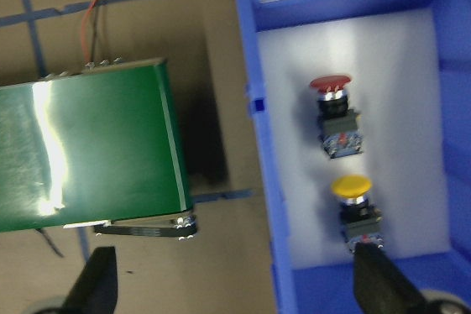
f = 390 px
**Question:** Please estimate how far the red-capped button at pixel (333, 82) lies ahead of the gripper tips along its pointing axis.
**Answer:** roughly 215 millimeters

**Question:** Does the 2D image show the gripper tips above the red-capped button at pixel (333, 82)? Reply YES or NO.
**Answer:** NO

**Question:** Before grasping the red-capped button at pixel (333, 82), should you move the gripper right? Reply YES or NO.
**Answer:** YES

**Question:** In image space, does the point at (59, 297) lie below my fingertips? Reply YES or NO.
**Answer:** YES

